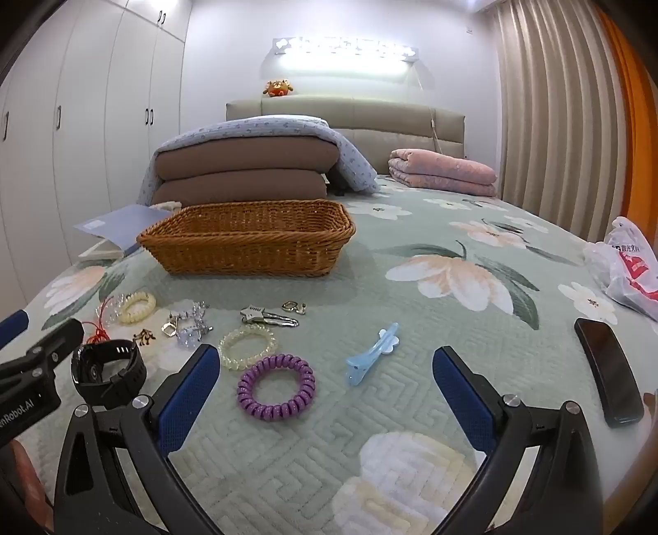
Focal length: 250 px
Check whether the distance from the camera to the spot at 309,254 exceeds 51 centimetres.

No

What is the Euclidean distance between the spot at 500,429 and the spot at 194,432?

Approx. 16 centimetres

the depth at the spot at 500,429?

Approx. 5 centimetres

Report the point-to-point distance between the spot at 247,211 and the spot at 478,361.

Approx. 40 centimetres

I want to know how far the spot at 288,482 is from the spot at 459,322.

Approx. 21 centimetres

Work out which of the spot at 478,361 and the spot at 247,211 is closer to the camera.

The spot at 478,361

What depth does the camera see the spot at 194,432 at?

Approx. 12 centimetres

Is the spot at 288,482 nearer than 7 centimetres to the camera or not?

No

